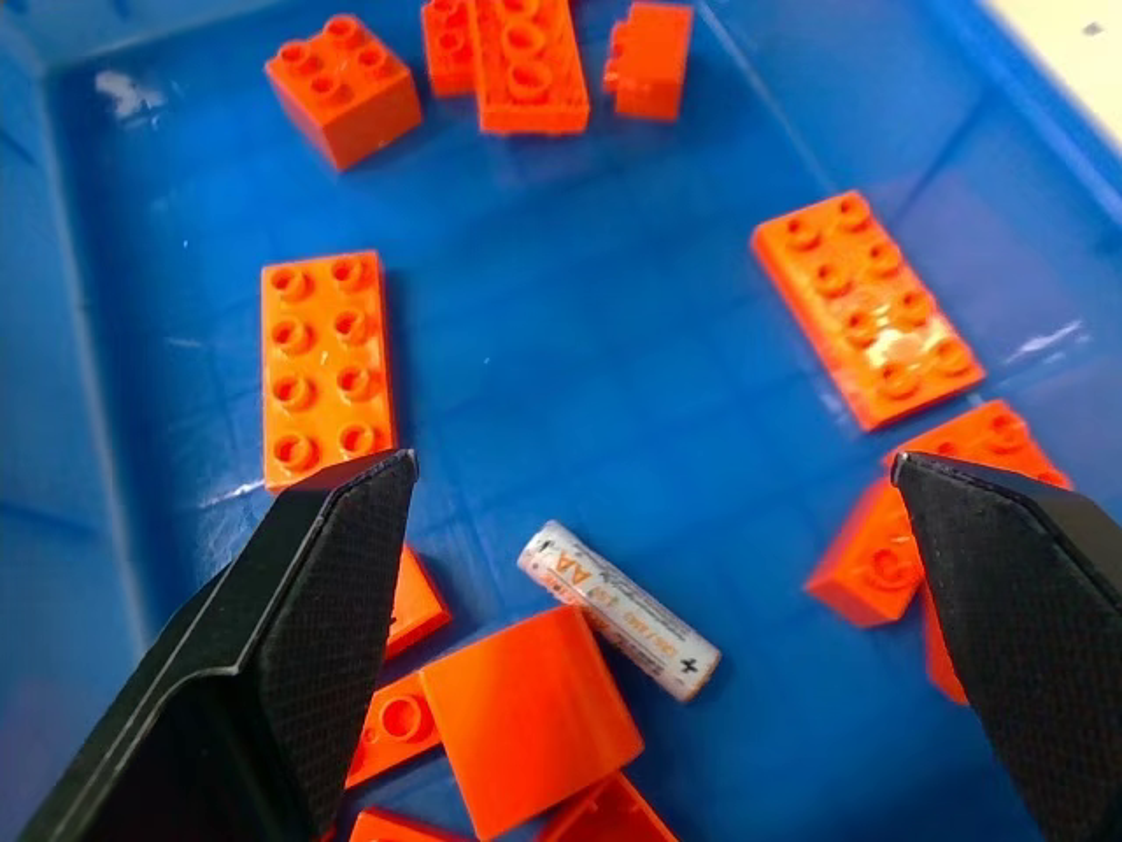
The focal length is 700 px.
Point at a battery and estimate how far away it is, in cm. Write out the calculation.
Position in the image: (617, 611)
Edge pixels: (532, 539), (706, 681)
Apparent size = √((706 − 532)² + (681 − 539)²) = 225 px
Physical size ≈ 4.6 cm
Depth = focal length × physical size / apparent size = 700 × 4.6 / 225 = 14.3 cm
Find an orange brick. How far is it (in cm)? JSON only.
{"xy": [525, 716], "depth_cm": 12.2}
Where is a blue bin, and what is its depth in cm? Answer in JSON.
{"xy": [579, 402], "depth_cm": 17.2}
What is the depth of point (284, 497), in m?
0.077
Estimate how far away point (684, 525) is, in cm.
16.0
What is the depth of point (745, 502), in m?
0.162
